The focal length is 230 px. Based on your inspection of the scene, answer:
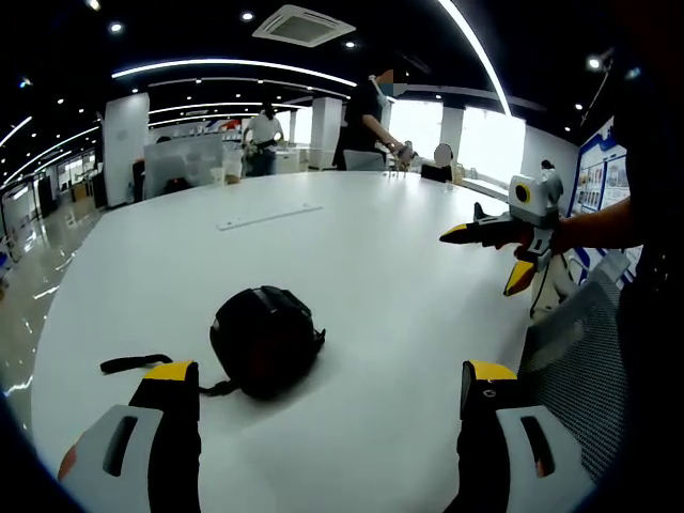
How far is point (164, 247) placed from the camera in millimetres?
382

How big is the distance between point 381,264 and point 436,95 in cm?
629.2

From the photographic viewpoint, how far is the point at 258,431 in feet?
0.470

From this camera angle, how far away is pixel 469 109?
3860 mm

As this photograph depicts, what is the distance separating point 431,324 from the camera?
27.5 centimetres

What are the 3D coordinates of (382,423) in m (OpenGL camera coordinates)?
(0.040, -0.147, -0.161)

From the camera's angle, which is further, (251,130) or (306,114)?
(306,114)

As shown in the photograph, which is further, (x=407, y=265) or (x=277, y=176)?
(x=277, y=176)

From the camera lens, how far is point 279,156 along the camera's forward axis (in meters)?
2.990

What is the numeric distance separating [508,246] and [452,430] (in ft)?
2.121

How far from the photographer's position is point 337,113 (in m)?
5.220

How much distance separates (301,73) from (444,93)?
11.699ft

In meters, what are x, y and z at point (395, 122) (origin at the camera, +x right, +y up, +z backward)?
(1.682, 3.961, -5.432)

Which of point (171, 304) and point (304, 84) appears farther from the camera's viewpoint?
point (304, 84)

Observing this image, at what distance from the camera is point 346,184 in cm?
103.0

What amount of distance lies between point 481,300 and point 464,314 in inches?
2.57

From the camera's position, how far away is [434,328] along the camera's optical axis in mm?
267

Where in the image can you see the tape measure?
[265,337]
